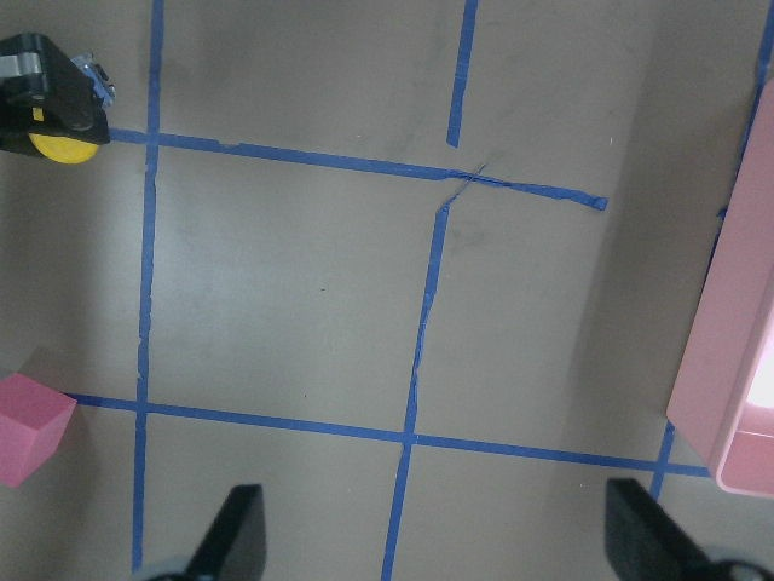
how much to nudge the hand left or right for the pink cube at [36, 412]
(in millimetres) 314 mm to the left
Looking at the image, is the pink bin at [721, 406] situated on the gripper's left or right? right
How far forward along the tool axis does the pink cube at [36, 412] sit relative to the gripper's fingertips? (in millimetres) 310 mm
